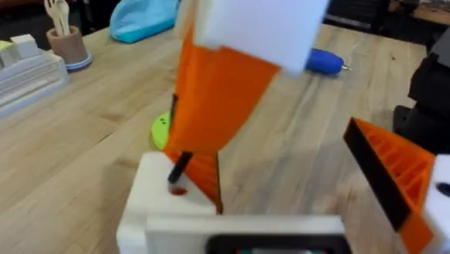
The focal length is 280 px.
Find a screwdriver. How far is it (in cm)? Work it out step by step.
Pixel: (325, 63)
Edge pixels: (327, 74), (331, 53)
Size in pixels = √((331 - 327)² + (74 - 53)²) = 21 px
Actual size ≈ 4.4 cm
Distance from the camera = focal length · actual size / size in pixels = 280 · 4.4 / 21 = 58.7 cm
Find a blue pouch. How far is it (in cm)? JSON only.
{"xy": [144, 12], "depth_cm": 69.3}
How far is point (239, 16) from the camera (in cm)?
7.2
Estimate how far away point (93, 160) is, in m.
0.379
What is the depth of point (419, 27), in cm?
142.0
